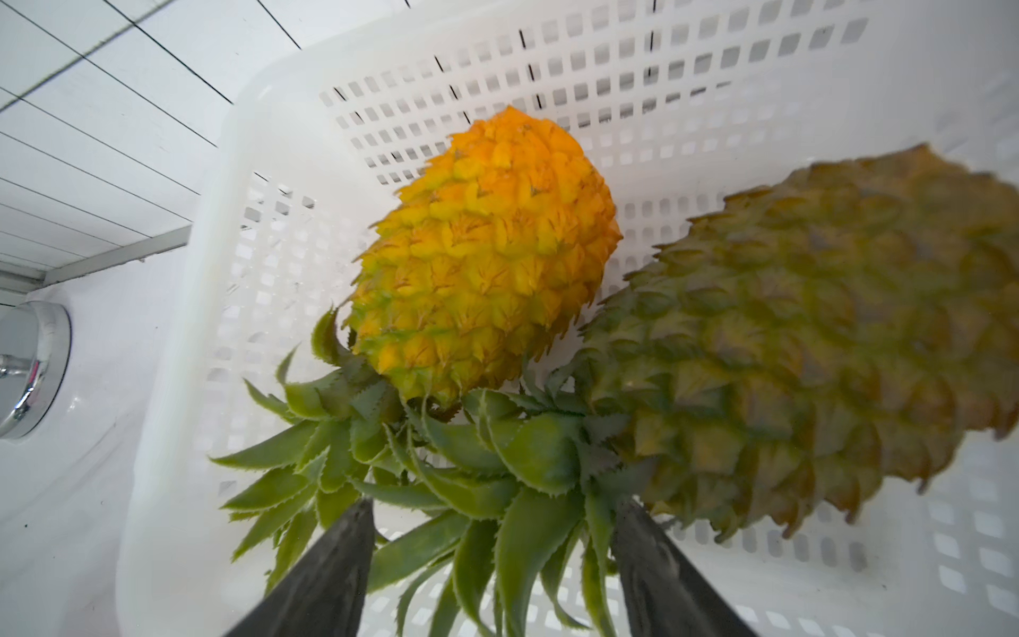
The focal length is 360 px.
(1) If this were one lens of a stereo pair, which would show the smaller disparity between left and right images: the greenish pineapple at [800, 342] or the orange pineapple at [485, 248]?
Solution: the orange pineapple
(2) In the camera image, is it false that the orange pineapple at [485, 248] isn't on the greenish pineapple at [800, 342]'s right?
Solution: no
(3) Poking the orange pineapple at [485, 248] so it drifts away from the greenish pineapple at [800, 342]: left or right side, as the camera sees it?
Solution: right
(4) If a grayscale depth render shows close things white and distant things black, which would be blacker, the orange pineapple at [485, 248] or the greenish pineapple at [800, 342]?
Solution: the orange pineapple
